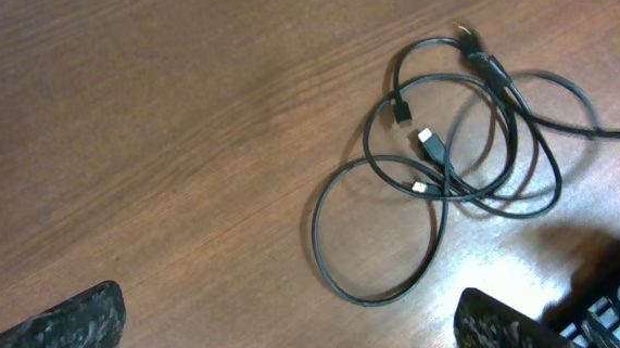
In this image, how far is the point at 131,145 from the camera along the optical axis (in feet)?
1.057

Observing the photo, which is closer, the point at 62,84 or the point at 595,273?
the point at 62,84

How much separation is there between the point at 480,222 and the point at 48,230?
0.417 m

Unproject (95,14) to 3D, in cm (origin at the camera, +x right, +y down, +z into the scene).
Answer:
(-20.8, -15.5, 33.4)

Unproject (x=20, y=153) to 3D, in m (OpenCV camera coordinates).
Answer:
(-0.259, -0.019, 0.303)

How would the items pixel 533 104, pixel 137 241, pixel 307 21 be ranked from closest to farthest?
1. pixel 137 241
2. pixel 307 21
3. pixel 533 104

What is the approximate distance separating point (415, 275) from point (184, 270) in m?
0.224

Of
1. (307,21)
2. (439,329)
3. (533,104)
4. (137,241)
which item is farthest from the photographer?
(533,104)

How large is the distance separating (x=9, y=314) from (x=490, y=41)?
54.9 centimetres

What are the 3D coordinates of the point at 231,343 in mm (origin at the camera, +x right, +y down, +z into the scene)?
(-71, 153, 313)

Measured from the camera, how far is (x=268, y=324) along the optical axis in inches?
12.64

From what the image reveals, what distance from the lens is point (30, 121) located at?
12.16 inches

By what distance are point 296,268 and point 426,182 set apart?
15.9 centimetres

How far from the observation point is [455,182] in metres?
0.376

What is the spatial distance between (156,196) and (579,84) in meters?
0.489

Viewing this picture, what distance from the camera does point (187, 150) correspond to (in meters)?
0.331

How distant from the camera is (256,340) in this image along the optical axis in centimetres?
31.7

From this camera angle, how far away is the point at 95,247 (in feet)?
0.994

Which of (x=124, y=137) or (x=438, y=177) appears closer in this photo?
(x=124, y=137)

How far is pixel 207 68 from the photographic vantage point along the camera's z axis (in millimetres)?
346

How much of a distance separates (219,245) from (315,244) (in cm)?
8.9

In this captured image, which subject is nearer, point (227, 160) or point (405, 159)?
point (227, 160)

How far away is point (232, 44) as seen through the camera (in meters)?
0.355
